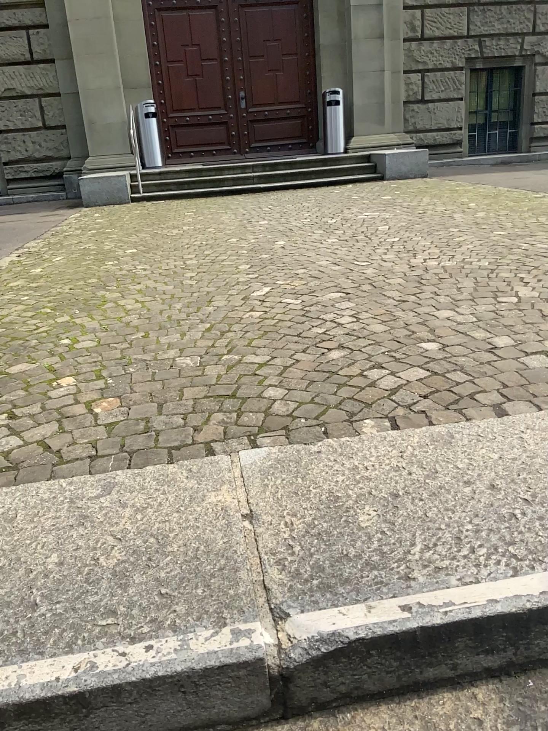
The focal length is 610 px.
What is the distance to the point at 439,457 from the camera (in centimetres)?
152

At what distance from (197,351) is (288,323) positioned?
462mm

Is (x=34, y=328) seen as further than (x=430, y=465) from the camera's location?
Yes

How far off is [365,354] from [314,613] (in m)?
1.29

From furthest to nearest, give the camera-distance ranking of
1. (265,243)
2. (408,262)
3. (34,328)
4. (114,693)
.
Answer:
(265,243) > (408,262) > (34,328) > (114,693)

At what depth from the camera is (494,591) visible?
110 cm

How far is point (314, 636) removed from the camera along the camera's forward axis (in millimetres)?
1050

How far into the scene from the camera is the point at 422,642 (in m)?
1.08

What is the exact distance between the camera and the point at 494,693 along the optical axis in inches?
41.7

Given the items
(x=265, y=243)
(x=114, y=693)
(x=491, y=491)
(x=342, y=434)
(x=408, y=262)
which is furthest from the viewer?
(x=265, y=243)

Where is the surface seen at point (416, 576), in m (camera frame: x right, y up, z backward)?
(0.28, -0.42, -1.16)

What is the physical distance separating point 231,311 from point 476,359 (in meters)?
1.24

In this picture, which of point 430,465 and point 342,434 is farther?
point 342,434

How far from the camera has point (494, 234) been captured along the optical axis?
4086 mm

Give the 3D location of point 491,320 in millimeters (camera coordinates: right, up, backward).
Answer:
(897, 155, -2496)

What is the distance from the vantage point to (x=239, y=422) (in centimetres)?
183

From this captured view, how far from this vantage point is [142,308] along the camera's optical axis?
10.2 ft

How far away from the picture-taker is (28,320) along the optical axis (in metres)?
3.02

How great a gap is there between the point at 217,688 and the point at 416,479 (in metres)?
0.65

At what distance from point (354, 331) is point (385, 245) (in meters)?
1.69

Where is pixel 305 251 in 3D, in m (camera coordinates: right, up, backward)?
(0.22, 0.71, -4.05)

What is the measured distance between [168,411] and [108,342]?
2.68ft

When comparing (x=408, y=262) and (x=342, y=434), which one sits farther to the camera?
(x=408, y=262)
